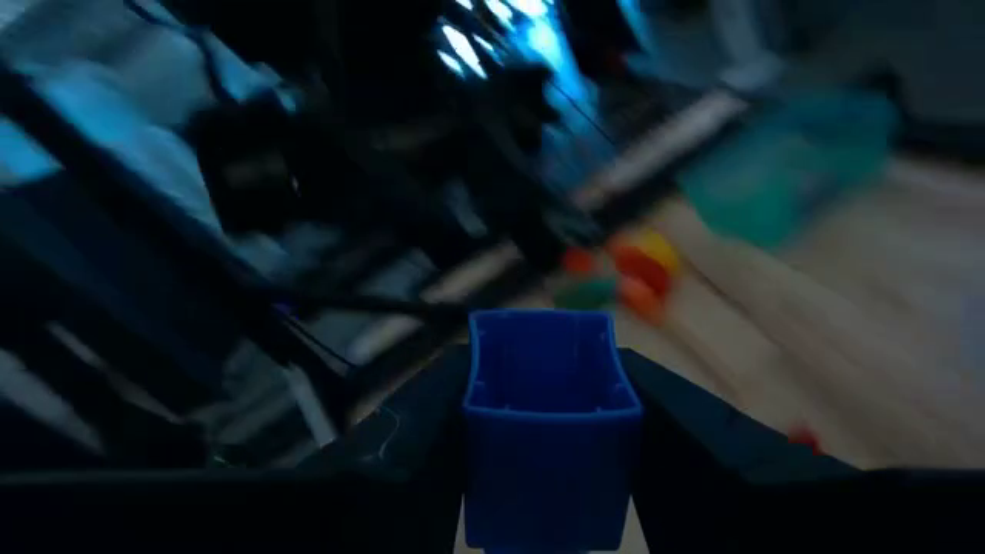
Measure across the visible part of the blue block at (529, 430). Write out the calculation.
Actual size ≈ 2.8 cm
Endpoints: (468, 429), (637, 433)
Apparent size = sqrt((637 - 468)^2 + (433 - 429)^2) = 169 px
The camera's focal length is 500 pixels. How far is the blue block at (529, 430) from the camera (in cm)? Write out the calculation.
Distance = focal length * actual size / apparent size = 500 * 2.8 / 169 = 8.3 cm
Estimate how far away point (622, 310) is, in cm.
56.7
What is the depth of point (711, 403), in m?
0.077
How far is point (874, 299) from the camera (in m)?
0.410
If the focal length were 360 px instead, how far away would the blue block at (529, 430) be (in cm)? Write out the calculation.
Distance = focal length * actual size / apparent size = 360 * 2.8 / 169 = 6.0 cm
